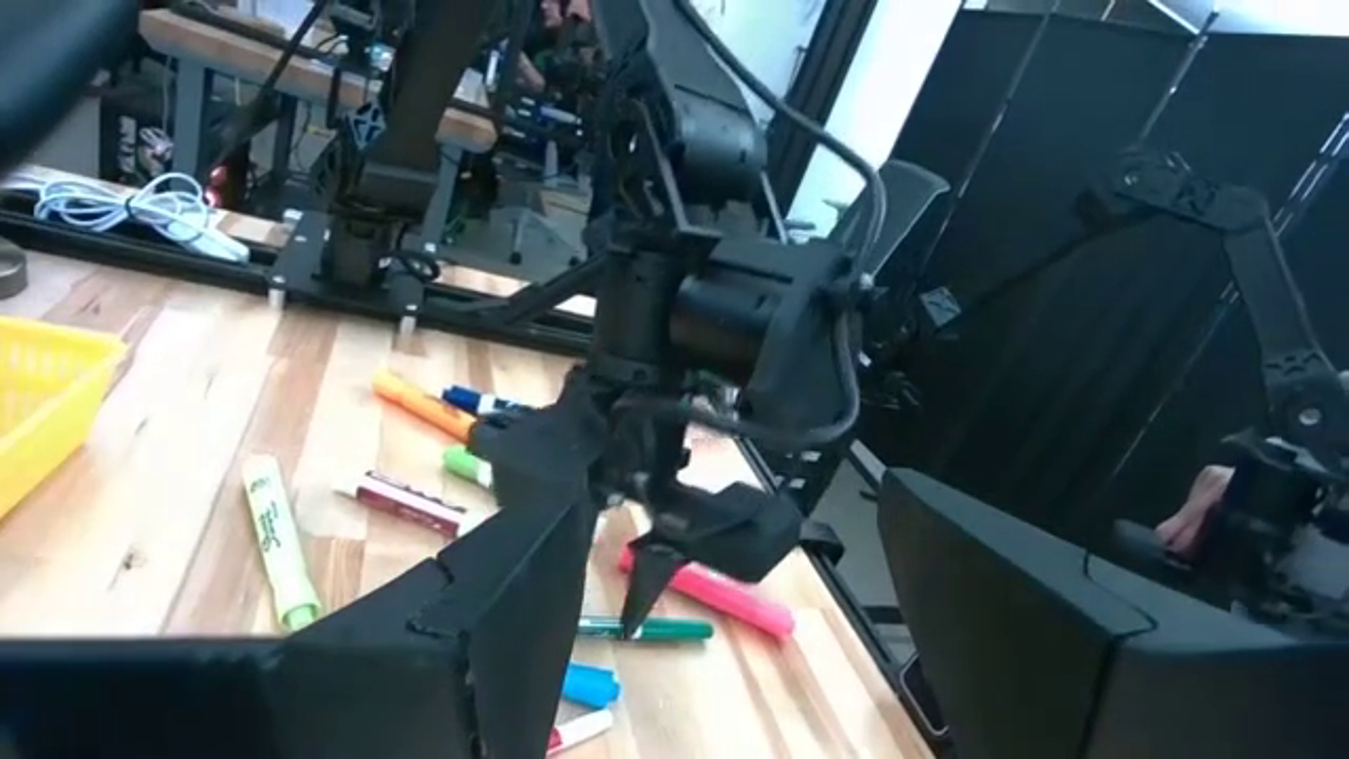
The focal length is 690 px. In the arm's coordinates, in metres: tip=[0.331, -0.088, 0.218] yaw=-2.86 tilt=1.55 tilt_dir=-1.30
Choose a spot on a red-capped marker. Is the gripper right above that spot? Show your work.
Red-capped marker: pixel (587, 726)
Spot straight below the gripper: below the image
Offset right in the image ≈ 0.010 m
Offset up in the image ≈ 0.148 m
Image right, in the arm's axes = (cos(yaw), sin(yaw)) = (cos(-2.86), sin(-2.86)) = (-0.961, -0.278)
Image up, in the arm's axes = (-sin(yaw), cos(yaw)) = (0.278, -0.961)
Move = offset right × image right + offset up × image up = 0.010 × (-0.961, -0.278) + 0.148 × (0.278, -0.961) = (0.032, -0.145) m
Goal = tip + move = (0.331, -0.088) + (0.032, -0.145) = (0.363, -0.233) m
Length of the move = √(0.032² + (-0.145)²) = 0.148 m
Lined up (within 0.02 m)? 0.148 ≥ 0.02, so no
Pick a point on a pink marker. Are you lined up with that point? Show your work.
Pink marker: pixel (774, 623)
Spot straight below the gripper: below the image
Offset right in the image ≈ 0.118 m
Offset up in the image ≈ 0.252 m
Image right, in the arm's axes = (cos(yaw), sin(yaw)) = (cos(-2.86), sin(-2.86)) = (-0.961, -0.278)
Image up, in the arm's axes = (-sin(yaw), cos(yaw)) = (0.278, -0.961)
Move = offset right × image right + offset up × image up = 0.118 × (-0.961, -0.278) + 0.252 × (0.278, -0.961) = (-0.043, -0.275) m
Goal = tip + move = (0.331, -0.088) + (-0.043, -0.275) = (0.288, -0.363) m
Length of the move = √((-0.043)² + (-0.275)²) = 0.278 m
Lined up (within 0.02 m)? 0.278 ≥ 0.02, so no
